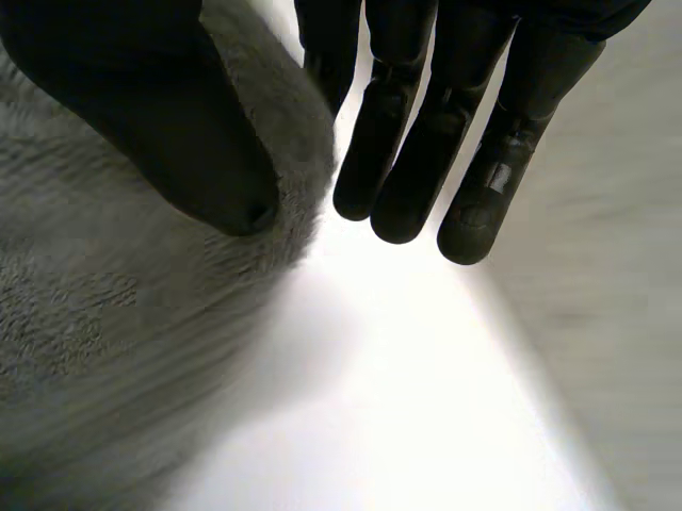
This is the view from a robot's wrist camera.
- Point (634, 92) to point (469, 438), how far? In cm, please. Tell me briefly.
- The distance is about 40.3 cm.
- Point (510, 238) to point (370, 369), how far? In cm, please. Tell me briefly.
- The distance is about 33.0 cm.
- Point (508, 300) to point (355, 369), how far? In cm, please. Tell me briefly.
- The distance is about 32.9 cm.
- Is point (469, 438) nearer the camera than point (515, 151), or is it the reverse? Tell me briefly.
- Point (515, 151) is nearer the lens.
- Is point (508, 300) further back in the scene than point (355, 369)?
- yes
